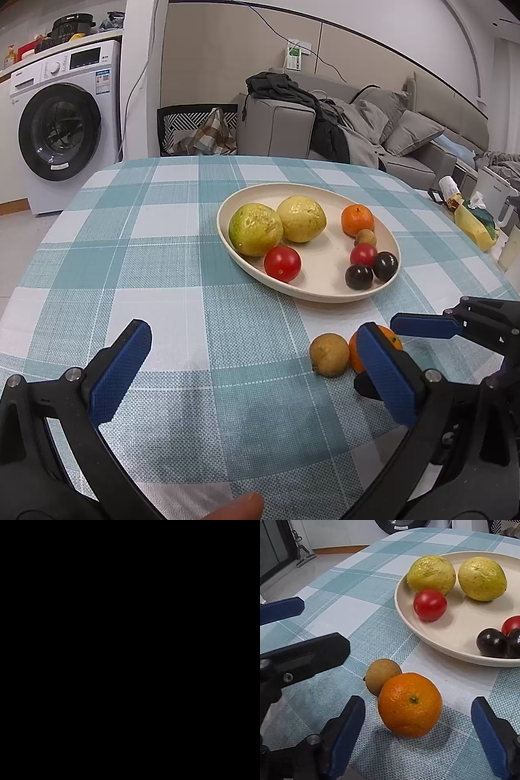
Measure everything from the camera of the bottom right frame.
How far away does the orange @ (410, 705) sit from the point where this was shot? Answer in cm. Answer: 10.7 centimeters
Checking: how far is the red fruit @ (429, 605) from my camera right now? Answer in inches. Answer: 6.9 inches
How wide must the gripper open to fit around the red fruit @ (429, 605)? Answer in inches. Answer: 1.3 inches
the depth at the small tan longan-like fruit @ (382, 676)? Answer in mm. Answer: 133 millimeters
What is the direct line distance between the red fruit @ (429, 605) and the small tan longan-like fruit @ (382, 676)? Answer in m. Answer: 0.081 meters
